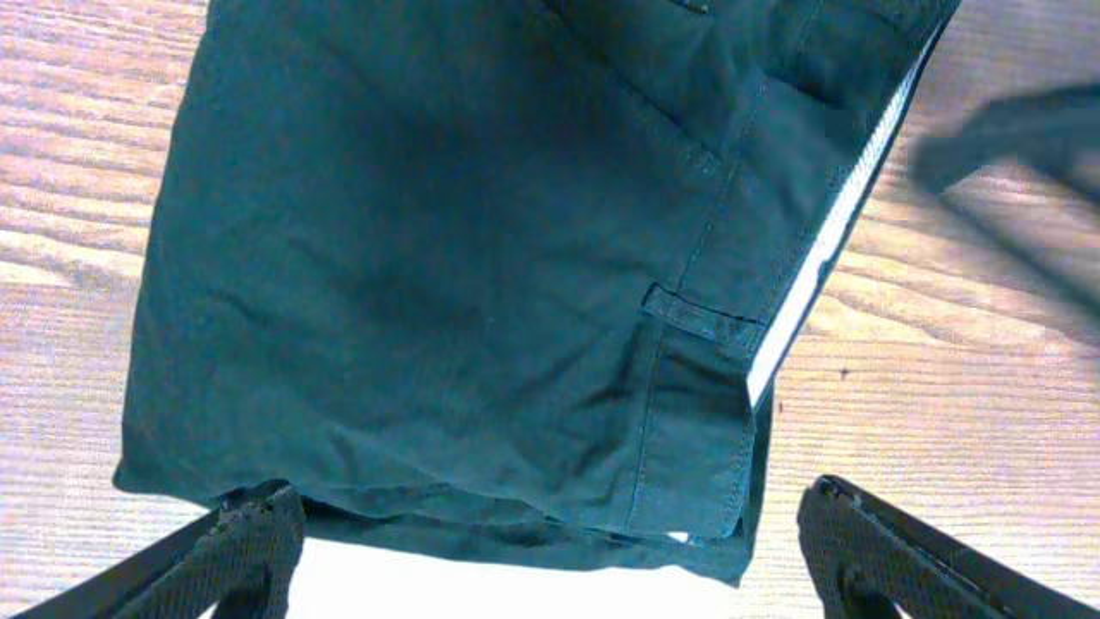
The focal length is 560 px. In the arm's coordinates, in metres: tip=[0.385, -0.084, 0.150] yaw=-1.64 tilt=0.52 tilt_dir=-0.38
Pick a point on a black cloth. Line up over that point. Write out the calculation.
Black cloth: pixel (499, 191)
Spot straight below the gripper: (498, 410)
Error right in the image ≈ -0.001 m
Error up in the image ≈ 0.083 m
Image right, in the arm's axes = (cos(yaw), sin(yaw)) = (cos(-1.64), sin(-1.64)) = (-0.069, -0.998)
Image up, in the arm's axes = (-sin(yaw), cos(yaw)) = (0.998, -0.069)
Move = error right · image right + error up · image up = -0.001 · (-0.069, -0.998) + 0.083 · (0.998, -0.069) = (0.083, -0.005) m
Target = tip + move = (0.385, -0.084) + (0.083, -0.005) = (0.468, -0.089) m
Distance to move = √(0.083² + (-0.005)²) = 0.083 m
Lined up before moving (within 0.02 m)? 0.083 ≥ 0.02, so no
